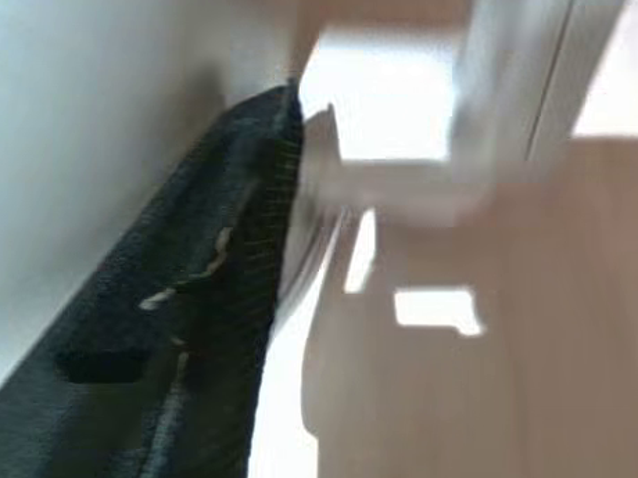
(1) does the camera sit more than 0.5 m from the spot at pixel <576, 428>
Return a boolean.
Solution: False
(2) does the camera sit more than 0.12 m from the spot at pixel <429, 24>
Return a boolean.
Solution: True
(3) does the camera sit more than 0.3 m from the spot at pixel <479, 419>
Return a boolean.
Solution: False
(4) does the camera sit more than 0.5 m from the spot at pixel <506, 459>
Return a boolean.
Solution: False
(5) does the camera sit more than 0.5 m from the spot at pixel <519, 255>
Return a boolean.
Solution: False
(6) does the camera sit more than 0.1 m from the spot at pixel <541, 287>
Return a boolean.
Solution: True
